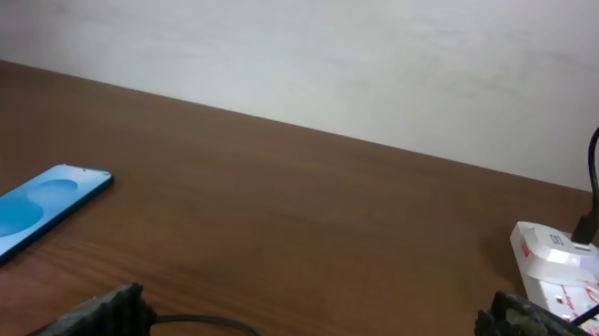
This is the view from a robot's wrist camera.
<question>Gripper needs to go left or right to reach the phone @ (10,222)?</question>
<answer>Left.</answer>
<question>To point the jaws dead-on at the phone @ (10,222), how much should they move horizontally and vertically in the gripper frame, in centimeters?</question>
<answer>Left: 28.8cm, down: 10.8cm.</answer>
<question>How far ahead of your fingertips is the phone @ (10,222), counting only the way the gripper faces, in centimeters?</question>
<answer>20.7cm.</answer>
